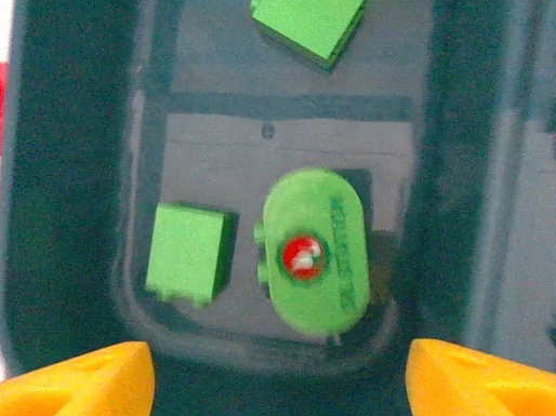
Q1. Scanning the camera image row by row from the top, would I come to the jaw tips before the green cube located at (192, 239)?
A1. no

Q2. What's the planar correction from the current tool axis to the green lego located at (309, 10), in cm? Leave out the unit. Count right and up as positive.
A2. +1.4, +6.7

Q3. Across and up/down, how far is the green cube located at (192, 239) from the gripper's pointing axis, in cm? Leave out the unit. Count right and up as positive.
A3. -3.7, -2.4

